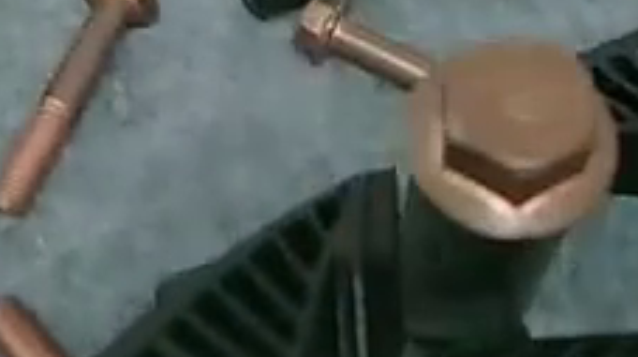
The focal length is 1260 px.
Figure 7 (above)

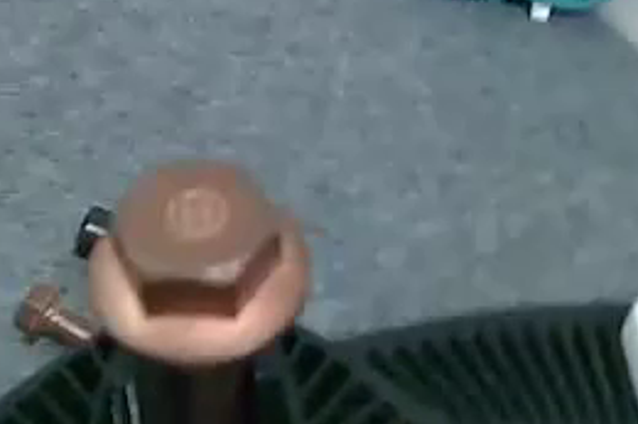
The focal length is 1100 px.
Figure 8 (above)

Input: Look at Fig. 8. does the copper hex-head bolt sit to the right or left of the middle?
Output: left
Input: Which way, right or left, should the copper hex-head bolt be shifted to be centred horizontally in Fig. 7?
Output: left
